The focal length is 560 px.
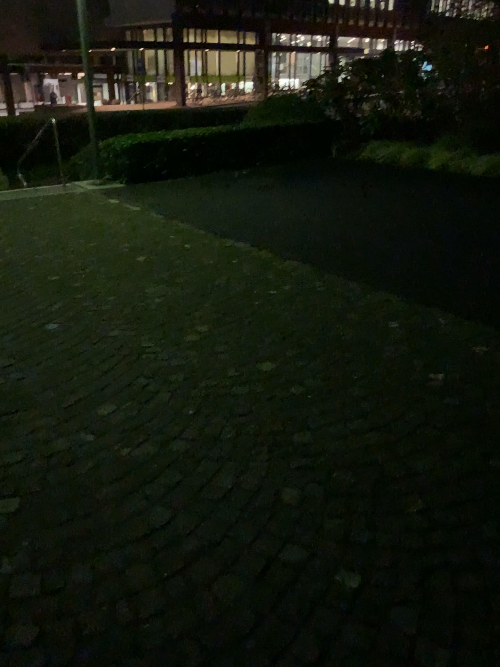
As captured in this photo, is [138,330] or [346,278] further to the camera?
[346,278]

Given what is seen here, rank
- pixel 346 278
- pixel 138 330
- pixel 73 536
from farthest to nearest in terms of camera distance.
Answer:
pixel 346 278
pixel 138 330
pixel 73 536

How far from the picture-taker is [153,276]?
4.57 m

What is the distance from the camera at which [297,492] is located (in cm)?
221

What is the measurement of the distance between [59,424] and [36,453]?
23 cm

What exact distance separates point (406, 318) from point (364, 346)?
581 millimetres

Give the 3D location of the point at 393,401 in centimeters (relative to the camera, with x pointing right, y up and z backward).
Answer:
(74, -38, -283)

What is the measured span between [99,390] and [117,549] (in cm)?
114

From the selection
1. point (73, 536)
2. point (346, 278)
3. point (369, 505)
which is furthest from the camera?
point (346, 278)

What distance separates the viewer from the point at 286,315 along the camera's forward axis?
3852mm

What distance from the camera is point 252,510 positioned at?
2123mm

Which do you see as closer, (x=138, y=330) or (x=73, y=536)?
(x=73, y=536)

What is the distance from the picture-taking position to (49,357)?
10.8 feet

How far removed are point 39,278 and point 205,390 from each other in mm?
2364

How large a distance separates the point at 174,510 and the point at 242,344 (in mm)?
1459

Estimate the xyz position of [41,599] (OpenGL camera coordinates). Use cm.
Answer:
(-66, -87, -176)

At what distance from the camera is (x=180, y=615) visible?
1715 millimetres

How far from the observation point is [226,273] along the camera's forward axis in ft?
15.2

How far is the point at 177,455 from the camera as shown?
2.44 m

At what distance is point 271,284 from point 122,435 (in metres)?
2.15

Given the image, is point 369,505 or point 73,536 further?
point 369,505

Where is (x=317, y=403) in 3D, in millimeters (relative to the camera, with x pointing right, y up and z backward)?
(348, -392, -2807)

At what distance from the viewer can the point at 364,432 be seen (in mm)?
2580
